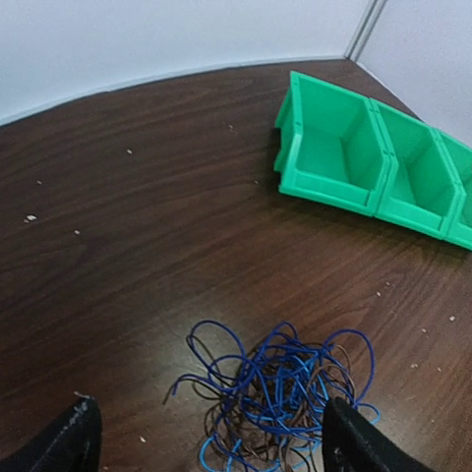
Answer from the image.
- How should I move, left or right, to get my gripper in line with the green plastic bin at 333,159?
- right
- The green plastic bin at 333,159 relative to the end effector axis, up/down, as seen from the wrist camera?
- up: 0.8 in
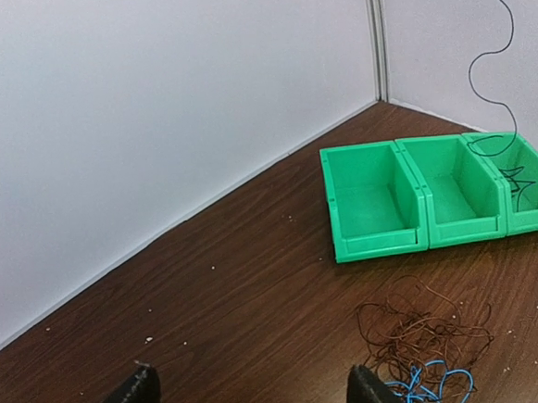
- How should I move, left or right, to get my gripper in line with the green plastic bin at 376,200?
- right
